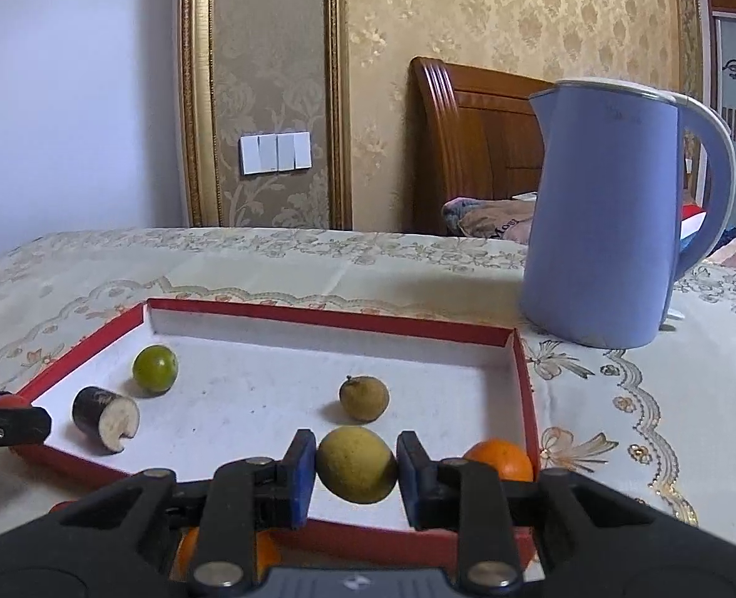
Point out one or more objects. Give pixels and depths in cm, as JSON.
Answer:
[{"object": "yellow-green fruit", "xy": [357, 464], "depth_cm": 12.8}, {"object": "blue kettle", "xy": [613, 212], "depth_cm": 35.3}]

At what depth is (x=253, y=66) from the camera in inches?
38.14

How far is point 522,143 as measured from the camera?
1395mm

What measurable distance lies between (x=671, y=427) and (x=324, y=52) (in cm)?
109.3

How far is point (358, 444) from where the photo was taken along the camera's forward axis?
132mm

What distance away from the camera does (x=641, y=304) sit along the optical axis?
1.211 ft

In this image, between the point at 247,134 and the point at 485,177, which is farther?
the point at 485,177

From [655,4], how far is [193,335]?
8.888 feet

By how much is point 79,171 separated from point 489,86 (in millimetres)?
1169

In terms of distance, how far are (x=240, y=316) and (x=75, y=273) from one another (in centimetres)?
37.0

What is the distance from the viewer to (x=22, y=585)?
4.1cm

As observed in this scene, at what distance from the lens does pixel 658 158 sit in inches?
13.00

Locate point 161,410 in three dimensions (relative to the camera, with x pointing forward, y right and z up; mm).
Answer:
(298, -145, -77)

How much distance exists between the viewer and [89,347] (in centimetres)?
32.5

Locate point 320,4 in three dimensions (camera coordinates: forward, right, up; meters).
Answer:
(0.991, -0.112, 0.735)

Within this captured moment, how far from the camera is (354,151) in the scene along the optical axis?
3.993 feet

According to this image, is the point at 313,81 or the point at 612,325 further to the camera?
the point at 313,81

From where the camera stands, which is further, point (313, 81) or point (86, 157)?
point (313, 81)
